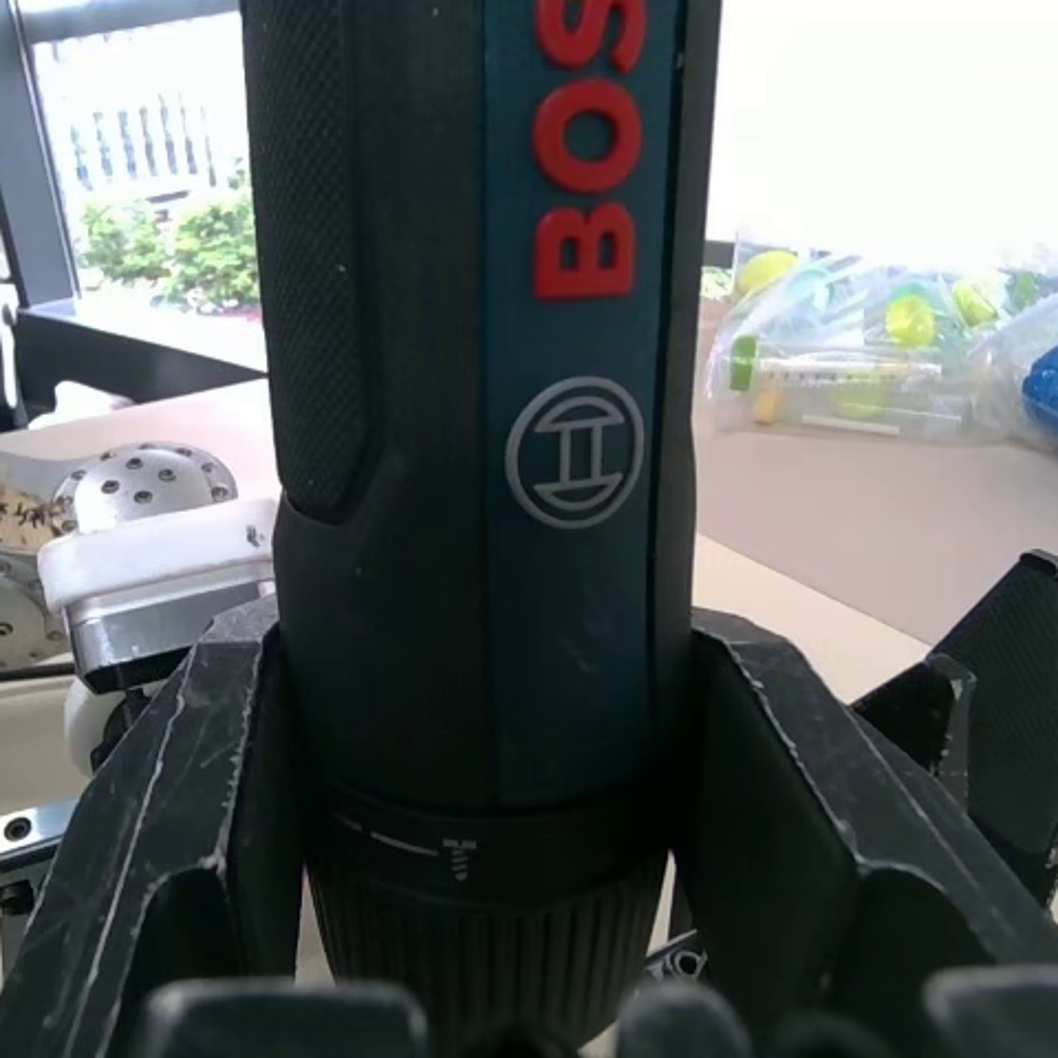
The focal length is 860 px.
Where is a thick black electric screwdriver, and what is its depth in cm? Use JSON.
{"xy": [481, 170], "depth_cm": 5.7}
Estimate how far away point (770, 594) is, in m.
0.37
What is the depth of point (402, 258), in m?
0.06
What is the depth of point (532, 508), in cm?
6.2
